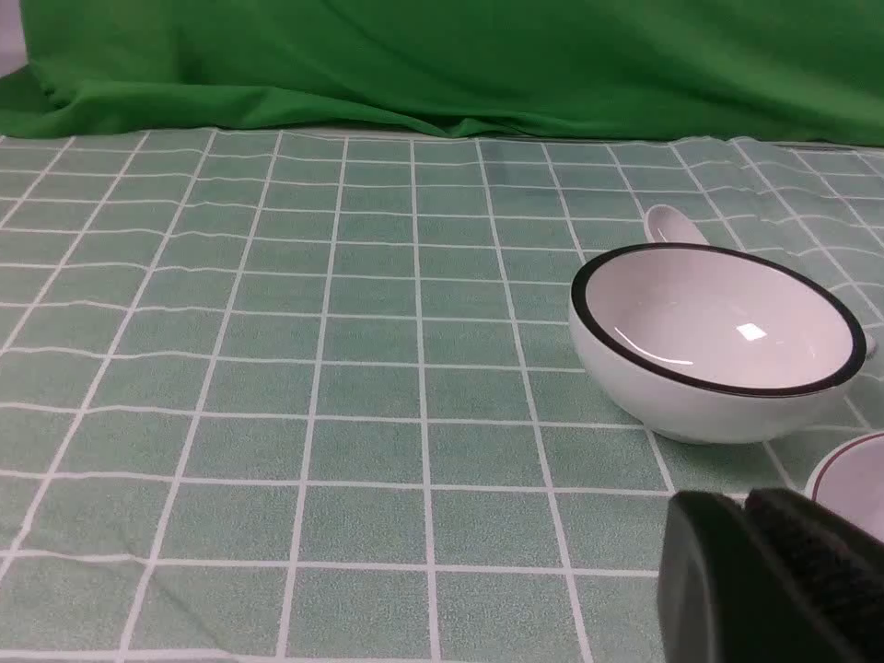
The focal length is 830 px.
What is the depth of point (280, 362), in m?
0.377
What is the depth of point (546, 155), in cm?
58.7
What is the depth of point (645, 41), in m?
0.591
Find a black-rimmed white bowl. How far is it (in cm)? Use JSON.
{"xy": [721, 346], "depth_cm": 36.1}
